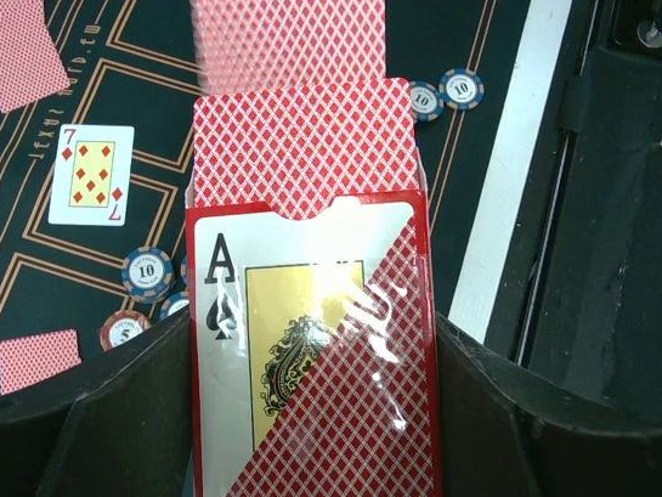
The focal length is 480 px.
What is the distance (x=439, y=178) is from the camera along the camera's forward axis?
0.414 metres

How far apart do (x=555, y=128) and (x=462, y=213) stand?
12.2cm

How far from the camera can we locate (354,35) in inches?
5.46

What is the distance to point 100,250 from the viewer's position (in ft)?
1.280

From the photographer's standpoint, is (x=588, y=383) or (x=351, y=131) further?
(x=588, y=383)

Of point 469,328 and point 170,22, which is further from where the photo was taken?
point 170,22

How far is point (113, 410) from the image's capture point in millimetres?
74

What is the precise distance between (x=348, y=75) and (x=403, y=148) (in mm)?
28

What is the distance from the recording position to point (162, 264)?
377 mm

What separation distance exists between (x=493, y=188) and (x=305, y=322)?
1.104 feet

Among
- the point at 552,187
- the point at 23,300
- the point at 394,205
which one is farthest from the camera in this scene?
the point at 552,187

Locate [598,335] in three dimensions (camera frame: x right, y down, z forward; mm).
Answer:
(222, 73, 391)

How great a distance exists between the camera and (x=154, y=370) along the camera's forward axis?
95 millimetres

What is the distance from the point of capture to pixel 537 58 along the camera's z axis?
44.3 centimetres

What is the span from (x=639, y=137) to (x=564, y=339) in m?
0.198

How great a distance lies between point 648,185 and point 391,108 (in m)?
0.388

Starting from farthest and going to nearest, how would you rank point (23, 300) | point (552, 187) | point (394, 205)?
point (552, 187), point (23, 300), point (394, 205)

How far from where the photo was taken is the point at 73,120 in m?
0.412

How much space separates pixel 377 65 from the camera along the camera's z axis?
139 mm

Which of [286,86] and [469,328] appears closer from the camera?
[286,86]

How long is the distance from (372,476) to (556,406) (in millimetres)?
34

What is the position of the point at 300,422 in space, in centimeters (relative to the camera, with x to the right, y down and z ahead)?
(-0.8, 4.4, 11.9)

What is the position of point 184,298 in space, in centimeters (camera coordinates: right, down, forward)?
(-11.8, 4.0, 38.2)
